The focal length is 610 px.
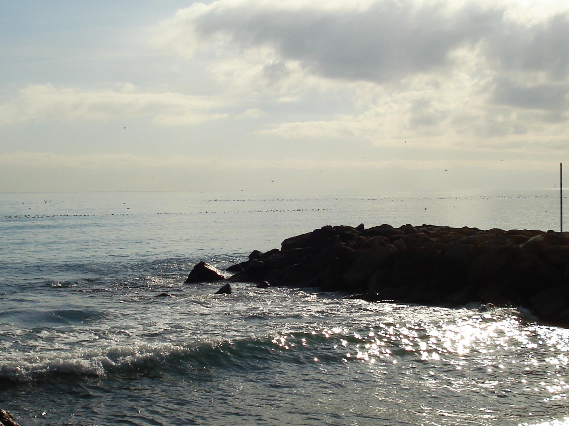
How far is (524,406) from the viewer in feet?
31.3

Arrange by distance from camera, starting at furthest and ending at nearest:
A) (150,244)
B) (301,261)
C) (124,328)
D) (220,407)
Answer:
(150,244)
(301,261)
(124,328)
(220,407)

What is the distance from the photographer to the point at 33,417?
8756mm

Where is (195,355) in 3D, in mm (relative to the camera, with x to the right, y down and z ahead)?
(-1799, 2849, 12312)

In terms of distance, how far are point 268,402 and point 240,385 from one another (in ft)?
3.51

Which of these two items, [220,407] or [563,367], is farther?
[563,367]

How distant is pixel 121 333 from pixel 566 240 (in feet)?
48.3

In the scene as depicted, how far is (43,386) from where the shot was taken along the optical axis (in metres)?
10.2

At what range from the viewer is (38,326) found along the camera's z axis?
15336mm

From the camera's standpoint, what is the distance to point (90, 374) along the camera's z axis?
35.9 feet

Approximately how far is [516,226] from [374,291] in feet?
123

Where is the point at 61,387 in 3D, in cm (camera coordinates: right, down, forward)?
(-376, 294, 1023)

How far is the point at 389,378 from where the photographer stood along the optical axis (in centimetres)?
1099

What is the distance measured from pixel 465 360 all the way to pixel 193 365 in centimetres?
526

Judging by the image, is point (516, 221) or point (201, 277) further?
point (516, 221)

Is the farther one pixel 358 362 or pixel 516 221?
pixel 516 221

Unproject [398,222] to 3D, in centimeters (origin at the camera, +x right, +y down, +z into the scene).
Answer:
(1306, 111, 7189)

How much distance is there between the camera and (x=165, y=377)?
11.0 metres

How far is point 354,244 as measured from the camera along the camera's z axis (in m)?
25.1

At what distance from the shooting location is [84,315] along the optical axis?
17010 millimetres

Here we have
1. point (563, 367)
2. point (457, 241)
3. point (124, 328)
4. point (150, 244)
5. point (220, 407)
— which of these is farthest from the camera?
point (150, 244)

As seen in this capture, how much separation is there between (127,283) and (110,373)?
550 inches

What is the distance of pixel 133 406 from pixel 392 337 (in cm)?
670
